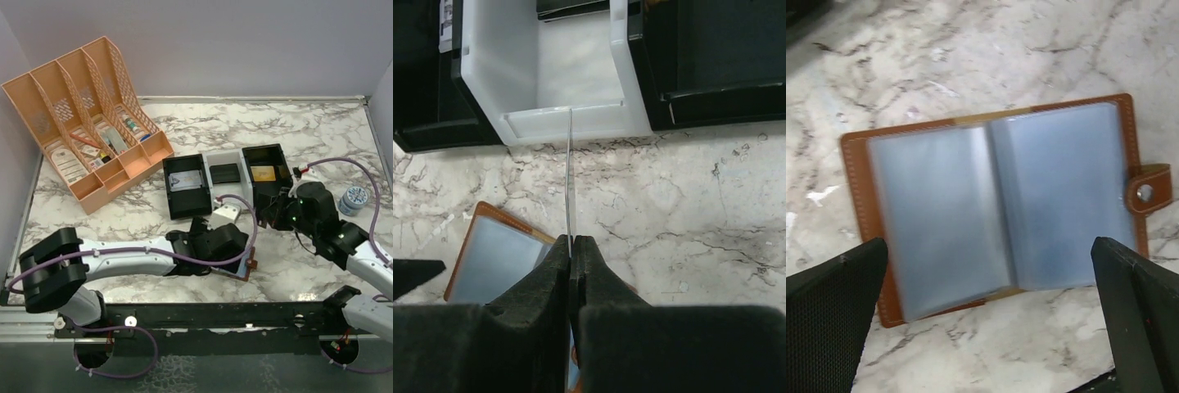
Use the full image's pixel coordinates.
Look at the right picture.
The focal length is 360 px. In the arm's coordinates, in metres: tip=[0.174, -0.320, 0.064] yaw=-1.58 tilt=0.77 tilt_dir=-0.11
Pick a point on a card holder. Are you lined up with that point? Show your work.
Card holder: at (997, 205)
Spot straight below the gripper: (984, 226)
Offset right in the picture ≈ 0.007 m
Offset up in the picture ≈ 0.011 m
Picture right, in the arm's axes = (cos(yaw), sin(yaw)) = (cos(-1.58), sin(-1.58)) = (-0.009, -1.000)
Picture up, in the arm's axes = (-sin(yaw), cos(yaw)) = (1.000, -0.009)
Move = offset right * picture right + offset up * picture up = 0.007 * (-0.009, -1.000) + 0.011 * (1.000, -0.009) = (0.011, -0.007) m
Target = tip + move = (0.174, -0.320) + (0.011, -0.007) = (0.185, -0.327) m
Distance to move = sqrt(0.011^2 + (-0.007)^2) = 0.013 m
Lined up (within 0.02 m)? 0.013 < 0.02, so yes
